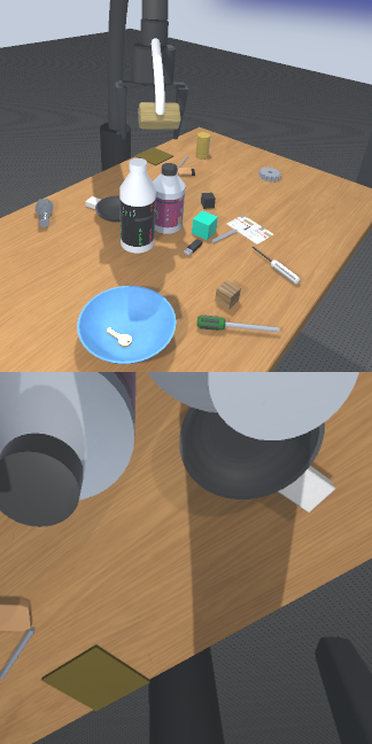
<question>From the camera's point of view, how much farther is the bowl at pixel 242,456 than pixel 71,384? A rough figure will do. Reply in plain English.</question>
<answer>My estimate is 14 cm.</answer>
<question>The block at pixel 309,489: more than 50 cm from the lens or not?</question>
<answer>no</answer>
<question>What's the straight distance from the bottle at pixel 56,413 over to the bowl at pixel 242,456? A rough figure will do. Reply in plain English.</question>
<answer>Close to 16 cm.</answer>
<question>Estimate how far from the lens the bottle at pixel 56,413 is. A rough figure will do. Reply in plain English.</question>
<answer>Looks like 15 cm.</answer>
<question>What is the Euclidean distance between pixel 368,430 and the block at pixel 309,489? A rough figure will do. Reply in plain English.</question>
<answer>My estimate is 5 cm.</answer>
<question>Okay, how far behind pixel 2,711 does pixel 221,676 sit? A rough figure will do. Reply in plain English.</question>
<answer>By about 137 cm.</answer>
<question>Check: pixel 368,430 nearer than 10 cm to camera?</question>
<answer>no</answer>
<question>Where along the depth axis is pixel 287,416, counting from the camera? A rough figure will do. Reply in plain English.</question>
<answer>Looks like 9 cm.</answer>
